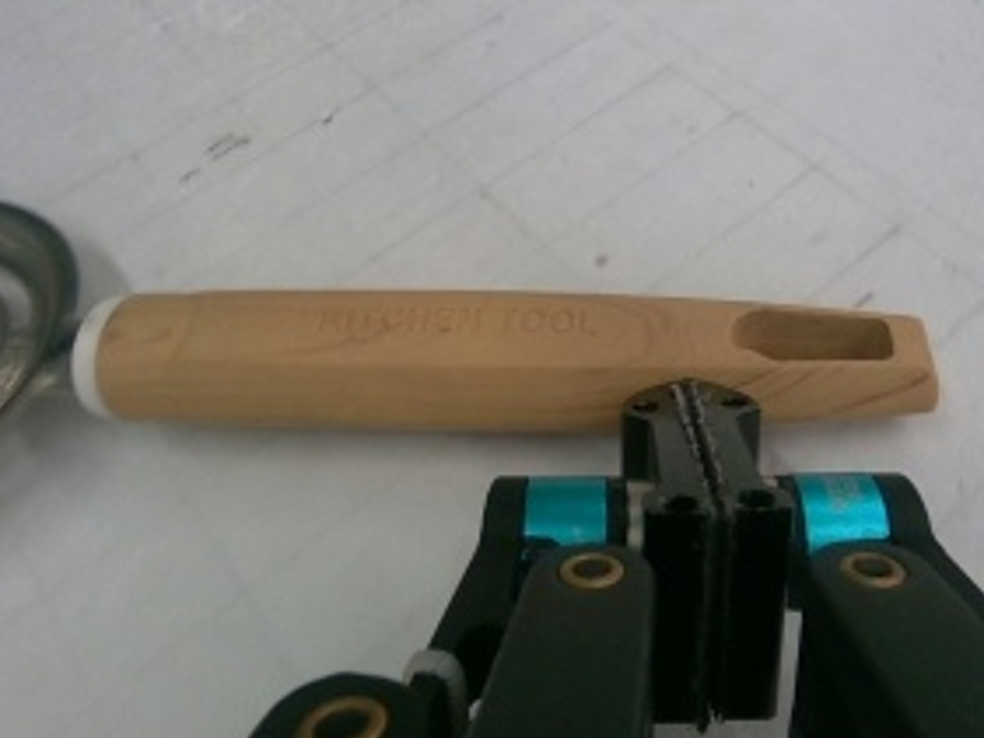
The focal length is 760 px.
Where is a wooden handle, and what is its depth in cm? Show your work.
Pixel: (376, 358)
Edges: (78, 360), (929, 360)
Size in the image = 929 - 78 = 851 px
True size ~ 12.2 cm
Distance = focal length * true size / size in the image = 760 * 12.2 / 851 = 10.9 cm
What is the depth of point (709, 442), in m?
0.081
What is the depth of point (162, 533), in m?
0.114
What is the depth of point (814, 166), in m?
0.139
